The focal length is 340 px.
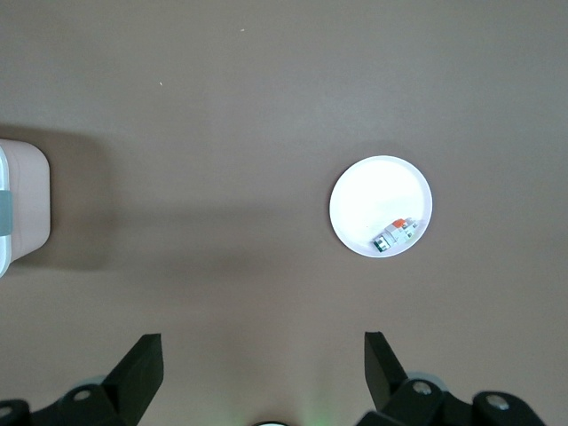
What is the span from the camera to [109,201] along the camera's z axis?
2.055ft

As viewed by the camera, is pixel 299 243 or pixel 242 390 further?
pixel 242 390

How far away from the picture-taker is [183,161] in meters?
0.616

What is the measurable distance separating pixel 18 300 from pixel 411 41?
871 millimetres

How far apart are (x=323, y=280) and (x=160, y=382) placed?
1.727ft

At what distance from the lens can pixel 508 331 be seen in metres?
0.677

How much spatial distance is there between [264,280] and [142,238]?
0.241 m

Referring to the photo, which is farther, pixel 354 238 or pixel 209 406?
pixel 209 406

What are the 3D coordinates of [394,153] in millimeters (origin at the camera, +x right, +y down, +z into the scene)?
(195, -109, 617)

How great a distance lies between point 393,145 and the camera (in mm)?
614

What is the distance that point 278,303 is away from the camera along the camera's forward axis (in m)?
0.663

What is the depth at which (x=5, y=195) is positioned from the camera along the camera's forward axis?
472 millimetres

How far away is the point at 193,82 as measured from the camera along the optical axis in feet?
1.945

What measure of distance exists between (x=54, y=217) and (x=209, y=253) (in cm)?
29.4

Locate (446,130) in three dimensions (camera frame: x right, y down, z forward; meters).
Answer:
(0.287, -0.151, 0.609)

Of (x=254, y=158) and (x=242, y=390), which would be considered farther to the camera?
(x=242, y=390)

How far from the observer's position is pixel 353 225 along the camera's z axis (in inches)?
24.90

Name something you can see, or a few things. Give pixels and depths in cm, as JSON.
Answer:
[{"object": "pink plate", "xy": [364, 190], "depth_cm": 62.1}]
